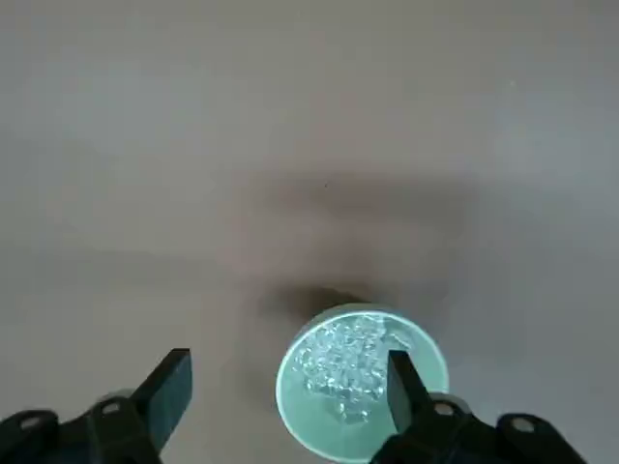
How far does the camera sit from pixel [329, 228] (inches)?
11.5in, roughly.

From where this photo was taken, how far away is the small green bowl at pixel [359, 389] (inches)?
It's 11.3in away.

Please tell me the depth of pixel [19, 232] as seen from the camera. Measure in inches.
That's 11.2in.

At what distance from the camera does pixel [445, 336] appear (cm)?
It's 31.2cm away.

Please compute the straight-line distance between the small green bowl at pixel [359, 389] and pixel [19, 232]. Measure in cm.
Roughly 28.6cm in a straight line.

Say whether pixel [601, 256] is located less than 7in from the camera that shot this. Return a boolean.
False

